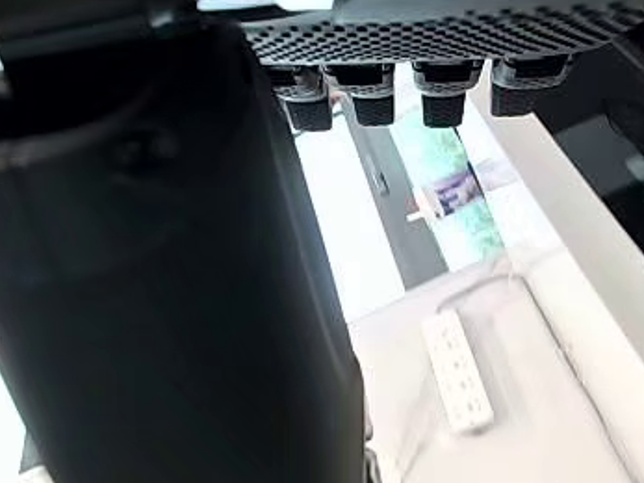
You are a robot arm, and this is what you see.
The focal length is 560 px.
Input: Between the spot at pixel [364, 23] and the spot at pixel [65, 465], how far is it? Answer in inches. Tell me briefly.
Output: approx 2.2 in
Input: distance from camera to the spot at pixel [65, 465]? Answer in inches. Tell me briefly.
Output: 2.3 in or so.
Input: Work out how far the spot at pixel [496, 305] is from the spot at pixel [583, 47]. Answer in inches. Tell me briefly.
Output: Close to 38.8 in.
Input: Depth of the spot at pixel [496, 305] from the viewer? Answer in inches. Tell me briefly.
Output: It's about 39.7 in away.
Input: Say which is more distant from the camera: the spot at pixel [446, 333] or the spot at pixel [364, 23]. Tell me briefly.
Output: The spot at pixel [446, 333] is further away.
Input: the depth at the spot at pixel [583, 47]? Answer in inches. Tell me briefly.
Output: The depth is 3.0 in.
Input: i need the depth for the spot at pixel [325, 381]
Answer in inches. Tell me briefly.
Output: Estimated at 2.6 in.
